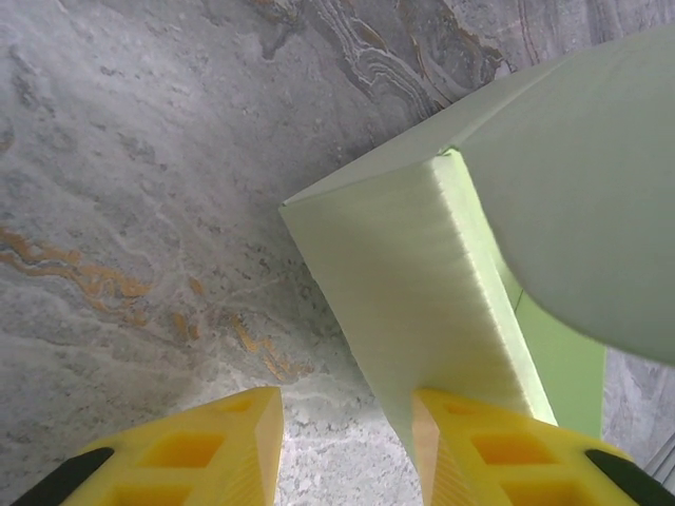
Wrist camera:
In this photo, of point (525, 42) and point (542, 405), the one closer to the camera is point (542, 405).
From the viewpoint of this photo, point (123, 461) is 2.4 inches away.
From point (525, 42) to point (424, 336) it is 7.6 inches.
